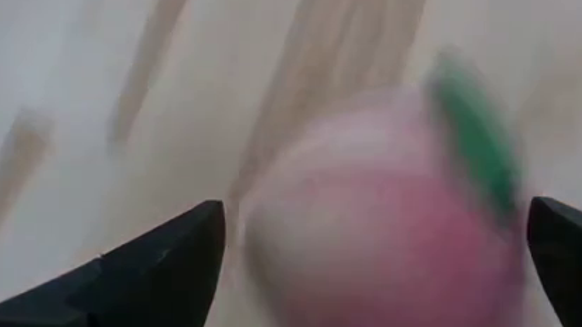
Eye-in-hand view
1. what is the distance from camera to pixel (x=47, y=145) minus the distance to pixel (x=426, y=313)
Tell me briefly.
Pixel (x=47, y=145) is 8.2 cm farther back.
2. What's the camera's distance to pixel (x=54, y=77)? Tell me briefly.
Approximately 18.8 cm.
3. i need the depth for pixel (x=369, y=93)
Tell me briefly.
Around 17.0 cm.
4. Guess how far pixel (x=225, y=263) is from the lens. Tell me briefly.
Close to 16.6 cm.
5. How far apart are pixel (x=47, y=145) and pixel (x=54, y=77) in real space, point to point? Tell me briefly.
roughly 2.7 cm
